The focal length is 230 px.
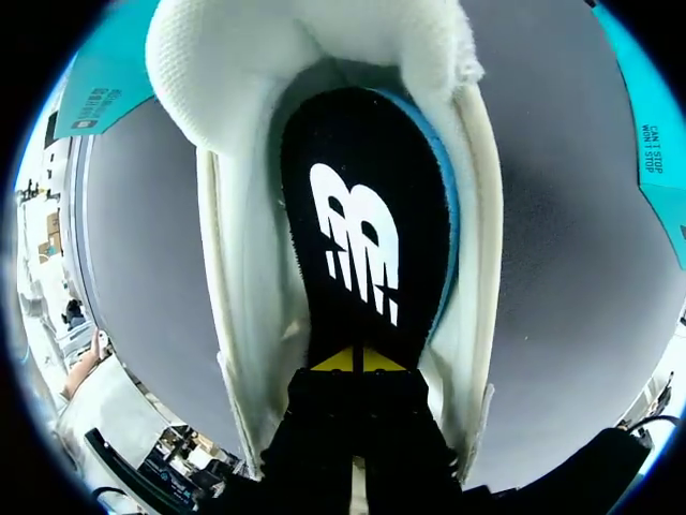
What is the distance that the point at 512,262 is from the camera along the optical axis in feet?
0.39

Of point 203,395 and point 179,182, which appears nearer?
point 179,182

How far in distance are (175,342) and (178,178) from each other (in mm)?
203

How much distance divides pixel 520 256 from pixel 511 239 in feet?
0.04

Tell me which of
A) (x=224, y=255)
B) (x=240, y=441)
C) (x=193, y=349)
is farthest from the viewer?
(x=240, y=441)

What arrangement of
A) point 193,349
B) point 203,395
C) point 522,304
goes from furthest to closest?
point 203,395 → point 193,349 → point 522,304

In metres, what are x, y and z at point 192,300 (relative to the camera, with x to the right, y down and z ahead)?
(-0.161, 0.035, 0.171)

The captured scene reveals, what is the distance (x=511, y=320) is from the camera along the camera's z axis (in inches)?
5.06

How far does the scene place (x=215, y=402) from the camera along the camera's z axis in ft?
0.75

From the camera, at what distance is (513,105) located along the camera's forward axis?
0.09 metres

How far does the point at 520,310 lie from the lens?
4.95 inches

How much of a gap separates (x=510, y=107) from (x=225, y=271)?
0.542 ft

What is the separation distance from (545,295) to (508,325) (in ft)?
0.12

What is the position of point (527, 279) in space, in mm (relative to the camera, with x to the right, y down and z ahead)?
(111, 10, 119)

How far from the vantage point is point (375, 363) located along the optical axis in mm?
92

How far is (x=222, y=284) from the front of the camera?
2.19 inches

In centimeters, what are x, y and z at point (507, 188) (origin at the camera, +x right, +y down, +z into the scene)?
(8.6, -4.4, 10.6)

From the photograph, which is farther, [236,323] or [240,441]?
[240,441]

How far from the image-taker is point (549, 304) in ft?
0.40

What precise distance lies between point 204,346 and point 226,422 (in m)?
0.18

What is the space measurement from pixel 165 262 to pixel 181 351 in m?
0.12

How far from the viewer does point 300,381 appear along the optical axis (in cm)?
7.1

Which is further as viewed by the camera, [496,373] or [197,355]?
[197,355]
